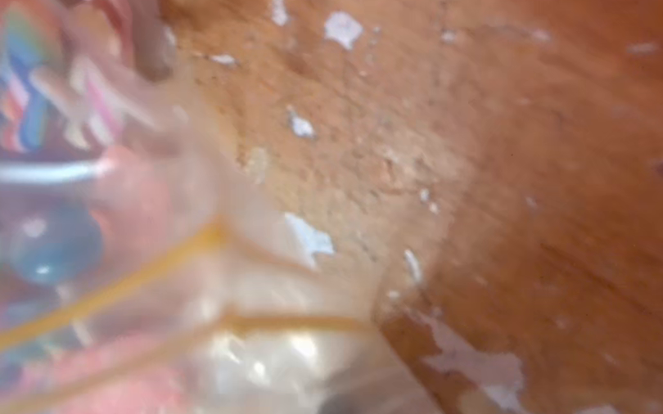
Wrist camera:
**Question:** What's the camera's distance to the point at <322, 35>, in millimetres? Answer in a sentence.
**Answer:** In camera coordinates, the point at <322, 35> has a depth of 79 millimetres.

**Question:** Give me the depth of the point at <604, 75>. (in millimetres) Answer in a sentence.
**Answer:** The range from the camera to the point at <604, 75> is 64 millimetres.

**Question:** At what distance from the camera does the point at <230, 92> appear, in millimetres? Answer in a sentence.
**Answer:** Judging by eye, the point at <230, 92> is 91 millimetres from the camera.

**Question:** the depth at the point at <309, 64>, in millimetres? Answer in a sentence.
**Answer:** Along the camera's viewing axis, the point at <309, 64> is 82 millimetres out.

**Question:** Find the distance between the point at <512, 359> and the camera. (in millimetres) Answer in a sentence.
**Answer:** The point at <512, 359> is at a depth of 88 millimetres.

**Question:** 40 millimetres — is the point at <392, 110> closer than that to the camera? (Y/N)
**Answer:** N.

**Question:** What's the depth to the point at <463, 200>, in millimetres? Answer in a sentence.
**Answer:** The depth of the point at <463, 200> is 80 millimetres.

